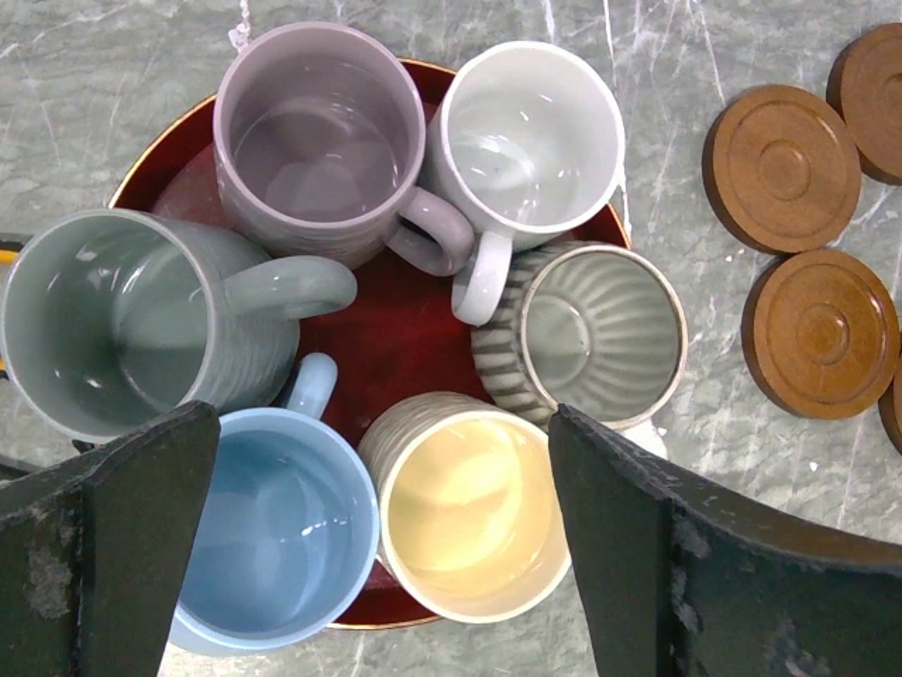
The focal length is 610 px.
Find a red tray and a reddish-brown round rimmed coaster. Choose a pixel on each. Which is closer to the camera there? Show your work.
Red tray: pixel (395, 339), depth ≈ 34.5 cm
Reddish-brown round rimmed coaster: pixel (781, 154), depth ≈ 39.4 cm
Depths: 34.5 < 39.4
Answer: red tray
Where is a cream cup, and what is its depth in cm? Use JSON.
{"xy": [474, 543], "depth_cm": 30.2}
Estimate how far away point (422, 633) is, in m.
0.340
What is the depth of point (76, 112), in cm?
32.4
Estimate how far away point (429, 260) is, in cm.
31.2
